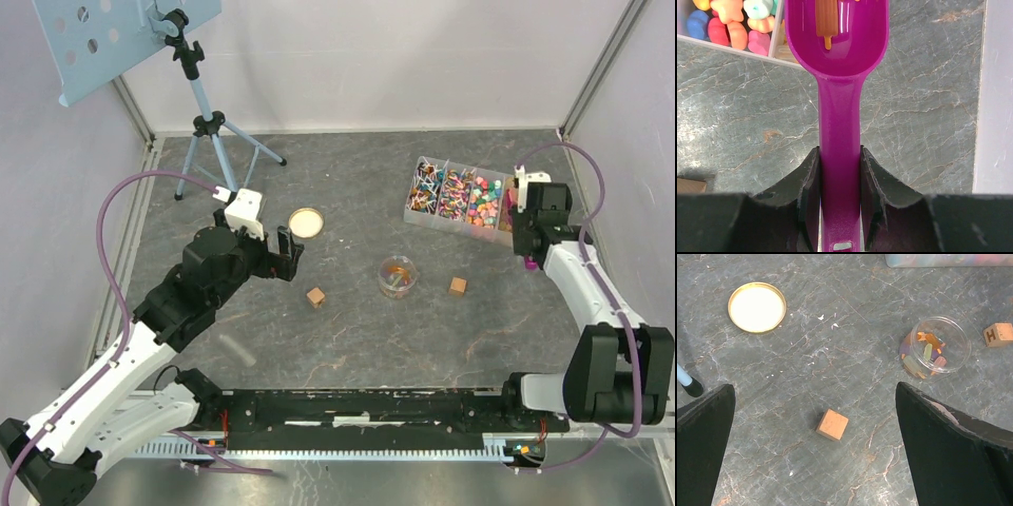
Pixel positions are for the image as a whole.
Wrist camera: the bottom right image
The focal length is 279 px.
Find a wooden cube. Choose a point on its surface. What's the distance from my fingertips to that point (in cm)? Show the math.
Where the fingertips would meet: at (814, 389), depth ≈ 14.9 cm
Wooden cube: at (832, 425), depth ≈ 35.1 cm
Forward = object depth − fingertip depth = 35.1 − 14.9 = 20.2 cm
Right of the fingertips ≈ 2.0 cm
Down from the fingertips ≈ 7.0 cm
Total distance = √(forward² + right² + down²) = √(20.2² + 2.0² + 7.0²) = 21.5 cm
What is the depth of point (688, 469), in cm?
9.4
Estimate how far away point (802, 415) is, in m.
0.380
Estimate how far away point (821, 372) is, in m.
0.405
